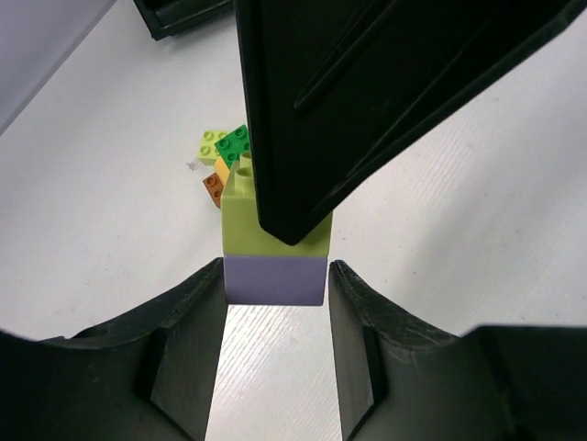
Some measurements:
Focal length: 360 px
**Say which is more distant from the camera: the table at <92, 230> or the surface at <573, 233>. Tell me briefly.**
Looks like the table at <92, 230>.

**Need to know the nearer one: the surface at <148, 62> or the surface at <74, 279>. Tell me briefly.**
The surface at <74, 279> is nearer the lens.

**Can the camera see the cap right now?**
Nope.

